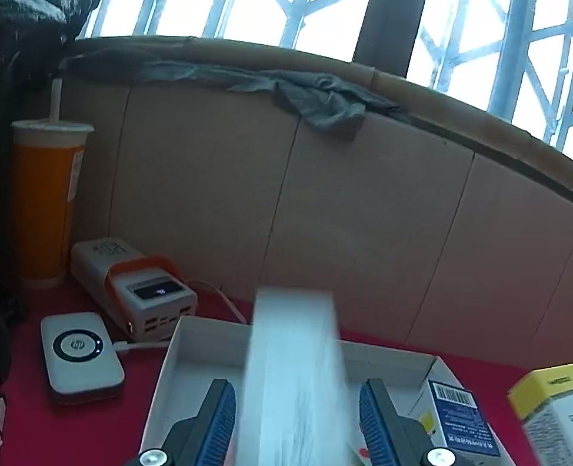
the spot at <24, 202> vs the spot at <222, 83> farther ... the spot at <222, 83>
depth to the spot at <261, 175> ... 38.8 centimetres
3D distance between the spot at <24, 202> and the spot at <261, 175> ... 25.0 centimetres
